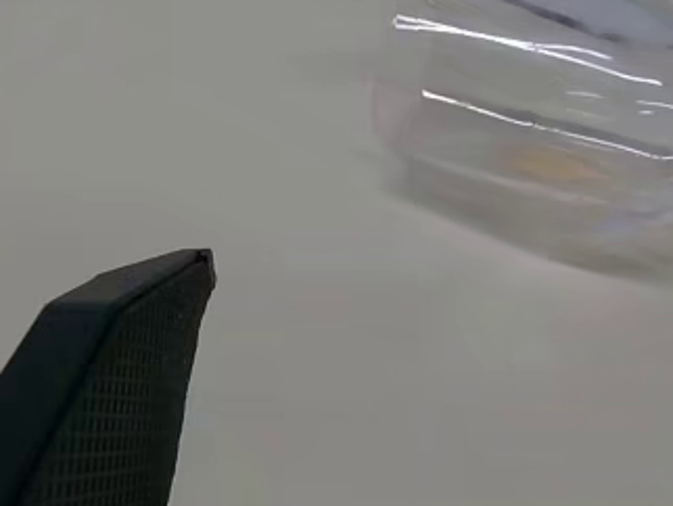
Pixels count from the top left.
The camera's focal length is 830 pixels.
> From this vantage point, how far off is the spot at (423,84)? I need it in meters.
Approximately 0.232m.
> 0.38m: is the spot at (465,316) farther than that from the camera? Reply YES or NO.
NO
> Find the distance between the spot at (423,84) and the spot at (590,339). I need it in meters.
The distance is about 0.085m.
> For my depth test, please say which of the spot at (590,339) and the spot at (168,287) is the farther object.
The farther one is the spot at (590,339).
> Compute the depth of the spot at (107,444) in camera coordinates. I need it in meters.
Looks like 0.073m.
